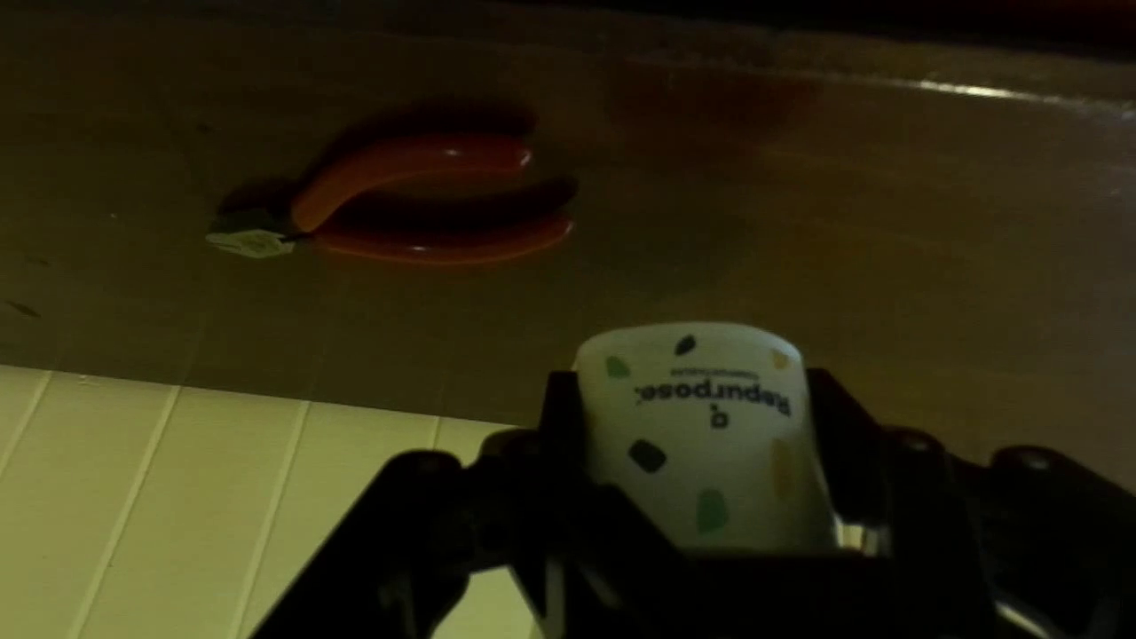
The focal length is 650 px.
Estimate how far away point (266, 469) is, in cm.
34.9
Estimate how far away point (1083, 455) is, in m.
0.308
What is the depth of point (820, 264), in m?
0.199
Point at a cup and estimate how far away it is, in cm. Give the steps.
Position in the image: (692, 384)
Endpoints: (586, 453), (812, 430)
Span in pixels = √((812 - 586)² + (453 - 430)²) = 227 px
True span ≈ 4.9 cm
Distance = focal length × true span / span in pixels = 650 × 4.9 / 227 = 14.0 cm
